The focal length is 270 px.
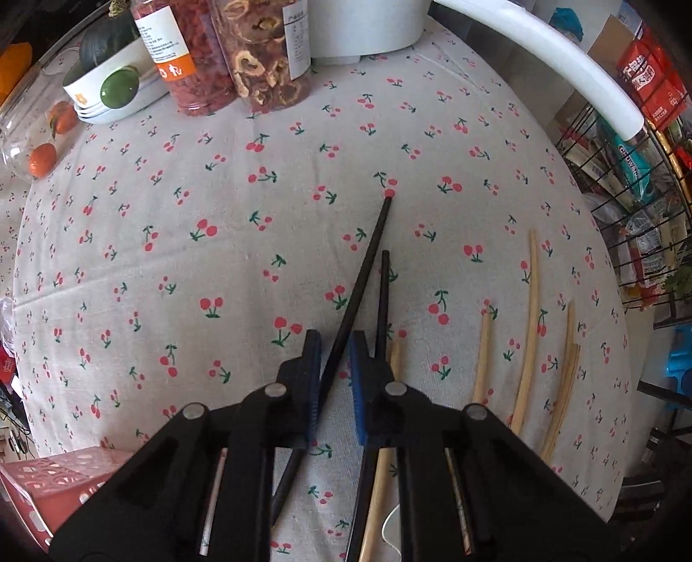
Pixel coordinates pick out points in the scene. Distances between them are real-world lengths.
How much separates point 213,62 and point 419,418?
0.22m

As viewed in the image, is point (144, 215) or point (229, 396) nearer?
point (229, 396)

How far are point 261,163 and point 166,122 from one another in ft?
0.36

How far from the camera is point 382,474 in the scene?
0.10 m

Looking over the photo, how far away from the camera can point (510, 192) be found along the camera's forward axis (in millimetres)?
151

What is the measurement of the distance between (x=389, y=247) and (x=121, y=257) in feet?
0.55

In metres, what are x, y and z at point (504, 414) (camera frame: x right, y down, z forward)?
(0.098, 0.082, 0.114)

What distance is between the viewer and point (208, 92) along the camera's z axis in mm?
146

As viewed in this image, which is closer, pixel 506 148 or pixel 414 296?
pixel 414 296

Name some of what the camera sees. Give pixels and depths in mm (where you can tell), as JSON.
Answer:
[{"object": "pink perforated holder", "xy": [56, 479]}, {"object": "shorter black chopstick", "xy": [382, 302], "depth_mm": 130}, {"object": "white bowl", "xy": [91, 91]}, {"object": "longer black chopstick", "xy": [362, 279], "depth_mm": 132}]

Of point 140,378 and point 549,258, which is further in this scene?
point 549,258

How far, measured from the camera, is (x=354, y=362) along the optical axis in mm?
100

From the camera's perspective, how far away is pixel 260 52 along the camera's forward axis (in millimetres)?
113

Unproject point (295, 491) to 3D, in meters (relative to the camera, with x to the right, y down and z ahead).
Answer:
(-0.020, 0.115, 0.103)

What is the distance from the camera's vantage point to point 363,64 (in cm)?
18.1

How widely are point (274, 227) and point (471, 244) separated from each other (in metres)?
0.11

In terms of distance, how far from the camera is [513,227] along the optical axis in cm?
14.4

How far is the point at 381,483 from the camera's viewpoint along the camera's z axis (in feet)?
0.34
